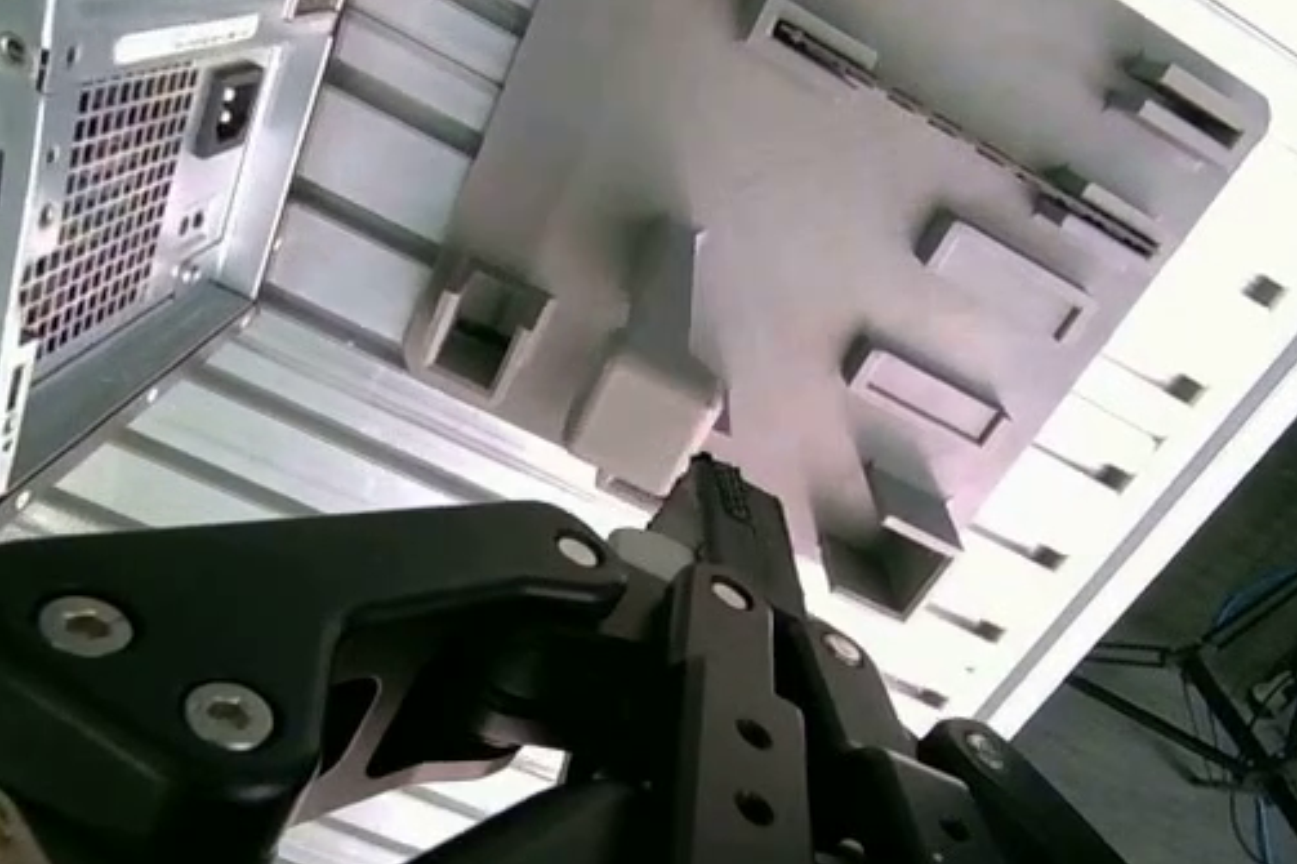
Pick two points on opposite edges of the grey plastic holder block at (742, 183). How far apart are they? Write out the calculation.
Real size ≈ 21.6 cm
Edge pixels: (509, 77), (1100, 347)
Size in the image = √((1100 - 509)² + (347 - 77)²) = 650 px
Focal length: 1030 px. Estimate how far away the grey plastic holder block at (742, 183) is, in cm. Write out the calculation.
Depth = focal length × real size / size in the image = 1030 × 21.6 / 650 = 34.2 cm
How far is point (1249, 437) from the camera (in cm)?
37.3
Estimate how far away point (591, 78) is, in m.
0.32
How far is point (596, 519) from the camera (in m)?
0.41
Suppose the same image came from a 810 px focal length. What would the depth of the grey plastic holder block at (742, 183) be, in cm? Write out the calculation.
Depth = focal length × real size / size in the image = 810 × 21.6 / 650 = 26.9 cm
